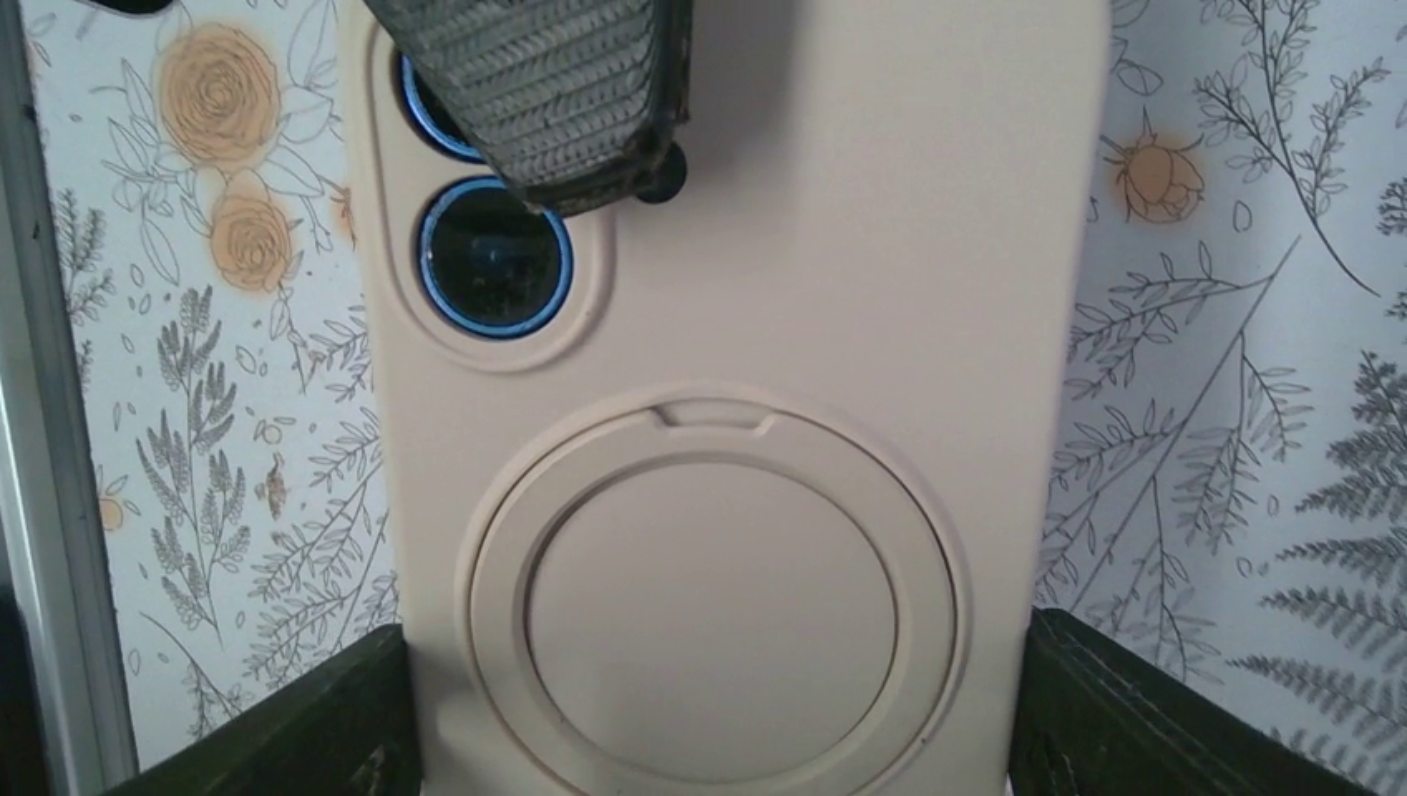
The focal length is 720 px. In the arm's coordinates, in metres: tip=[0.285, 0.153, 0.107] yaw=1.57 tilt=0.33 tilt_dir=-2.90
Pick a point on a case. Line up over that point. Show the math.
Case: pixel (747, 299)
Going straight down, the gripper lands at: (721, 657)
Gap right in the picture ≈ 0.005 m
Gap up in the picture ≈ 0.047 m
Picture right, in the arm's axes = (cos(yaw), sin(yaw)) = (cos(1.57), sin(1.57)) = (0.001, 1.000)
Picture up, in the arm's axes = (-sin(yaw), cos(yaw)) = (-1.000, 0.001)
Move = gap right * picture right + gap up * picture up = 0.005 * (0.001, 1.000) + 0.047 * (-1.000, 0.001) = (-0.047, 0.005) m
New position = tip + move = (0.285, 0.153) + (-0.047, 0.005) = (0.238, 0.158) m
Distance to move = sqrt((-0.047)^2 + 0.005^2) = 0.047 m
Lined up before moving (within 0.02 m)? 0.047 >= 0.02, so no
